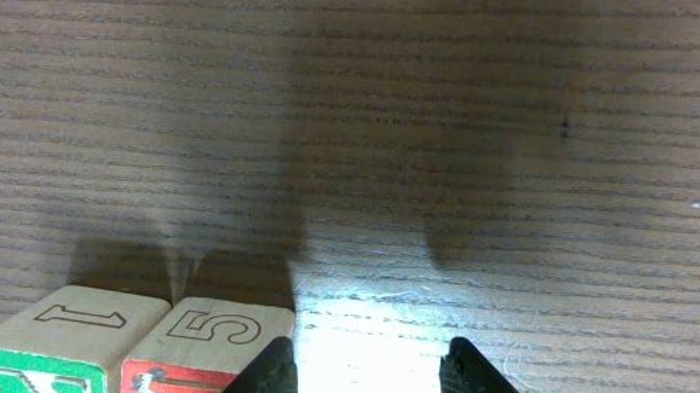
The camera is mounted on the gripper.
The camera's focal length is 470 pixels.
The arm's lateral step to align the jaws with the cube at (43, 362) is 0.063 metres to the left.
